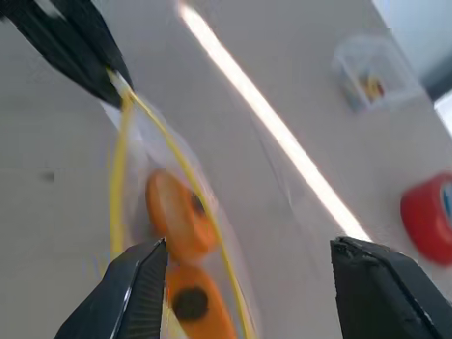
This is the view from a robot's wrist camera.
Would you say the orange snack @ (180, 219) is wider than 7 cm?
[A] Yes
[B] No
B
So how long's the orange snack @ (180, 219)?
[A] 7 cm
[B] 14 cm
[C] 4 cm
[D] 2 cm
A
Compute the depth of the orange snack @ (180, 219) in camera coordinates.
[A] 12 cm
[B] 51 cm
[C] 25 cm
C
